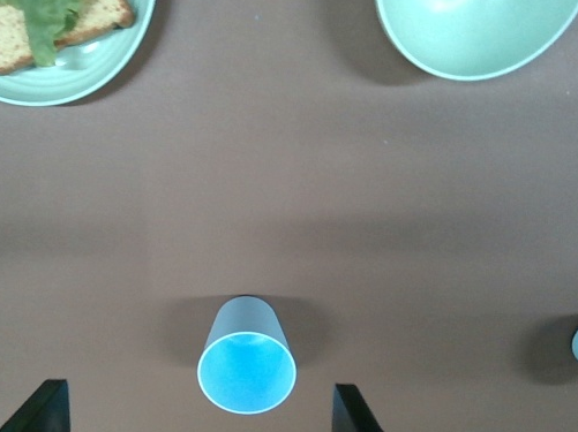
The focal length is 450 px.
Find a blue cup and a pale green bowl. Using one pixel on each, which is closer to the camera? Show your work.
Blue cup: at (247, 371), depth ≈ 40.2 cm
Pale green bowl: at (465, 17), depth ≈ 32.6 cm
Depths: 32.6 < 40.2
Closer to the camera: pale green bowl
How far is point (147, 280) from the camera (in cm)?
41.8
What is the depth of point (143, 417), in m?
0.472
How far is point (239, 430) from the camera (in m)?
0.473
